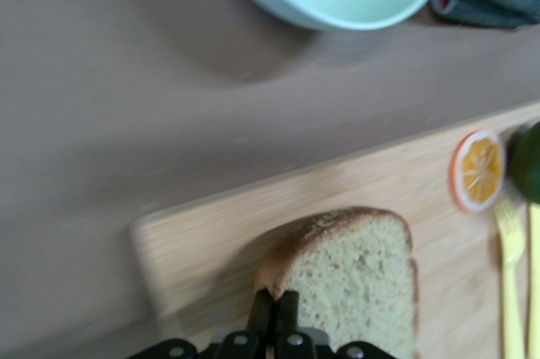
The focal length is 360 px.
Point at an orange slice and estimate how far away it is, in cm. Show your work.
Position in the image: (479, 158)
Opposite edges: (478, 130), (478, 211)
Size in pixels = 211 − 130 = 81 px
Actual size ≈ 5.8 cm
Distance = focal length × actual size / size in pixels = 360 × 5.8 / 81 = 25.8 cm
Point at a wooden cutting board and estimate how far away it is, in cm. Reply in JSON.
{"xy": [201, 247], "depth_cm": 17.4}
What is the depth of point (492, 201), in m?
0.27
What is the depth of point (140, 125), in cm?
16.8
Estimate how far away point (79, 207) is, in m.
0.16
